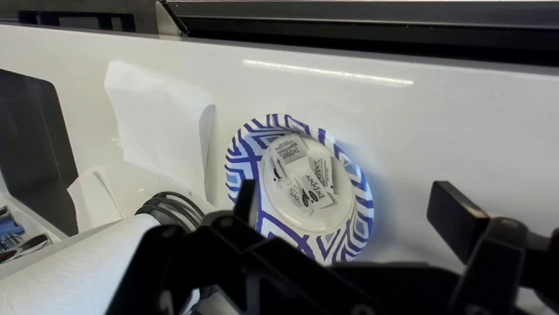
From the camera's viewpoint, the farther of point column 362, row 54 and point column 12, row 130 is point column 12, row 130.
The range from the camera to point column 31, row 83 is 0.627 metres.
Seen from the camera, of point column 263, row 216 and point column 69, row 107 the further one is point column 69, row 107.
Point column 528, row 215 has a depth from the camera of 0.218 metres.
